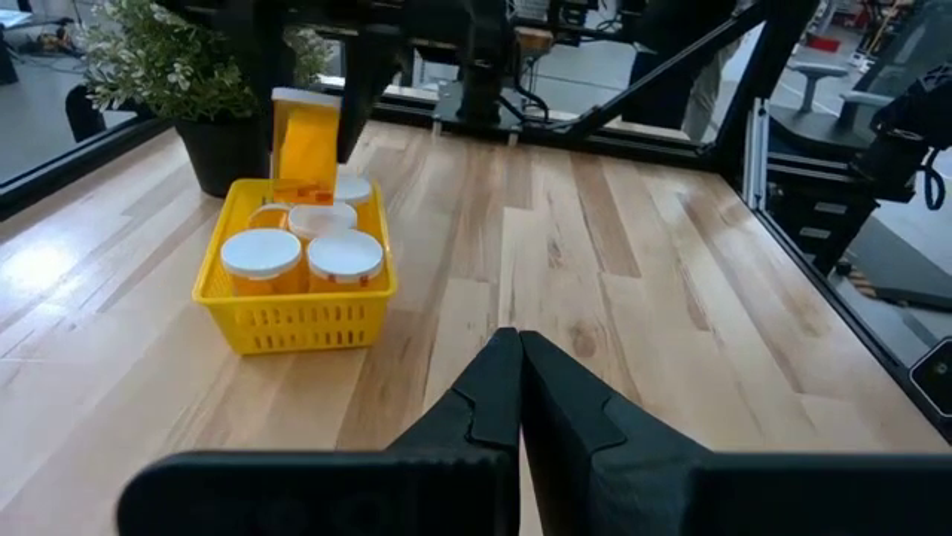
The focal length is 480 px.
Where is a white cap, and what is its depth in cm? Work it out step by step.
Position in the image: (262, 250)
Opposite edges: (220, 254), (301, 254)
Size in pixels = 301 - 220 = 81 px
Physical size ~ 4.5 cm
Distance = focal length * physical size / size in pixels = 480 * 4.5 / 81 = 26.7 cm
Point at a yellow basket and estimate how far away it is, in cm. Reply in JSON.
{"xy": [292, 322], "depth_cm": 29.1}
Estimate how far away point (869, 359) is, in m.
0.392
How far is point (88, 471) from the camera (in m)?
0.236
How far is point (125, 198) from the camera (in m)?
0.436
